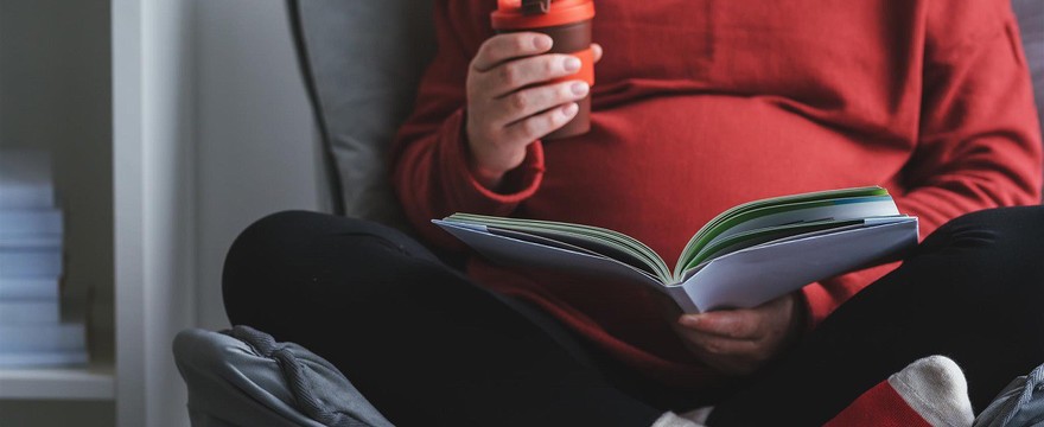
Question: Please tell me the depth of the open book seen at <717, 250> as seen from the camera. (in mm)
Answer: 1267 mm from the camera.

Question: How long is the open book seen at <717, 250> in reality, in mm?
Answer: Approximately 350 mm.

